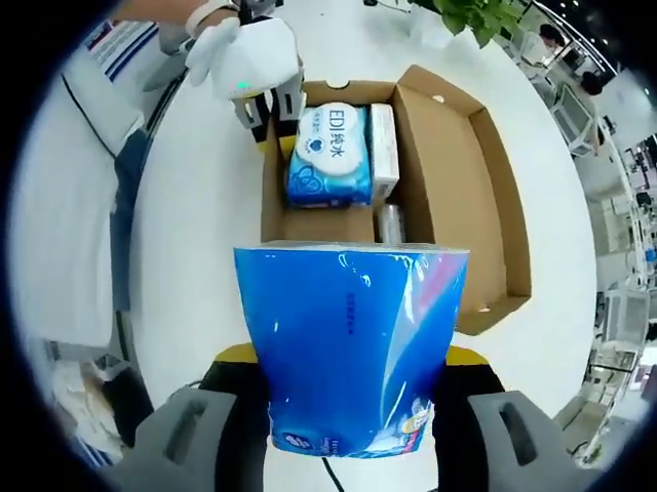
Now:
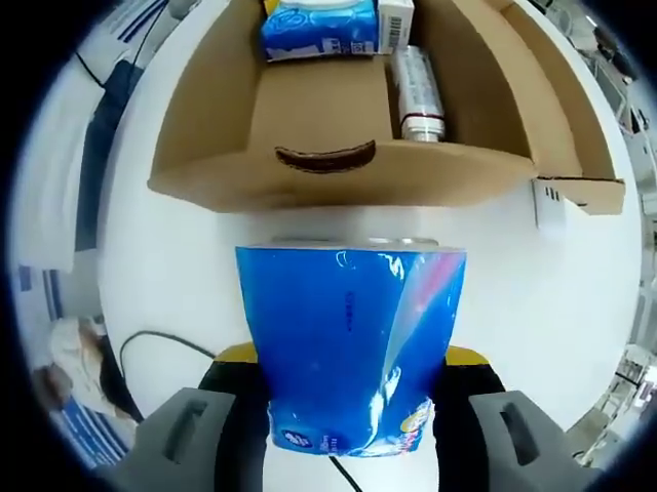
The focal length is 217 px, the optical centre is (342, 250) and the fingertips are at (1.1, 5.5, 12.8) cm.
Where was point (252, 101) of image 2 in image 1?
[278, 233]
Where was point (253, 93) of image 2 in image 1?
[279, 228]
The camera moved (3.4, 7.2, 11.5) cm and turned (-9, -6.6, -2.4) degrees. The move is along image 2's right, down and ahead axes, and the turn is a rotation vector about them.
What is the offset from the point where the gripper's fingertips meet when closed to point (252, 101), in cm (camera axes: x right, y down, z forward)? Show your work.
Match in image 1: (278, 233)
Lens distortion: too large to triangulate
Depth: about 13.7 cm
Right of the camera: about -7.5 cm
Down from the camera: about -12.3 cm
Offset = (right, down, depth) - fingertips = (-7.5, -12.3, 13.7) - (1.1, 5.5, 12.8) = (-8.6, -17.8, 0.9) cm
Is that point where the fingertips would close? no
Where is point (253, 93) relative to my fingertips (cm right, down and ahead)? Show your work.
Match in image 1: (279, 228)
Lens distortion: too large to triangulate
Depth: about 13.5 cm
Right of the camera: about -7.5 cm
Down from the camera: about -13.2 cm
Offset = (right, down, depth) - fingertips = (-7.5, -13.2, 13.5) - (1.1, 5.5, 12.8) = (-8.6, -18.7, 0.7) cm
Is that point where the fingertips would close? no
